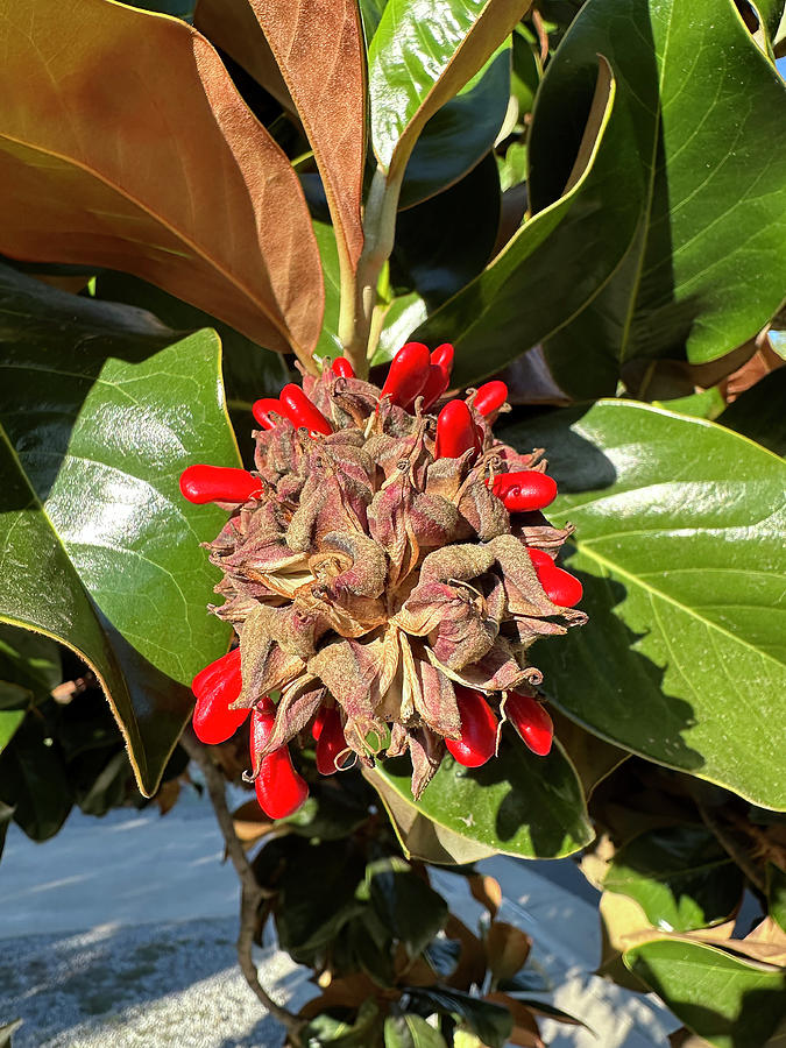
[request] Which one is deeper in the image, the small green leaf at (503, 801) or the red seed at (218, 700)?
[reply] The small green leaf
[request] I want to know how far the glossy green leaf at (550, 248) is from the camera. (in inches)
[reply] 11 inches
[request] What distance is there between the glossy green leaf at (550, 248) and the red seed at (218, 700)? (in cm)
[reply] 11 centimeters
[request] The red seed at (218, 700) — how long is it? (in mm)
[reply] 16 millimeters
